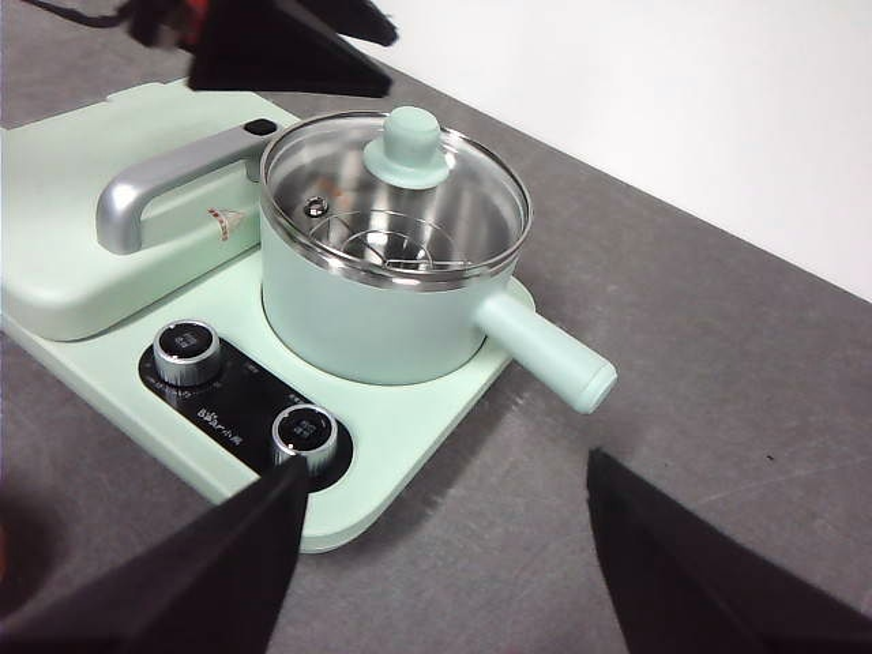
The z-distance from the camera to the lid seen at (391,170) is 33.7 centimetres.
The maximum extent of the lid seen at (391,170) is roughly 15.7 centimetres.
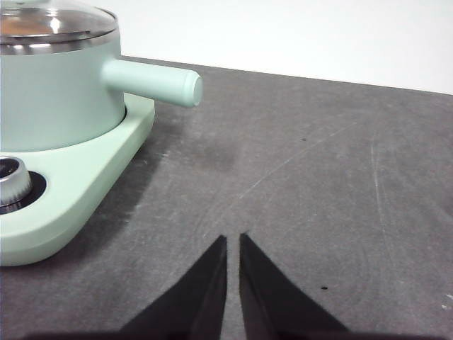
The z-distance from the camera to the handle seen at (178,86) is 26.6 centimetres.
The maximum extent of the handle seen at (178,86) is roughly 8.6 centimetres.
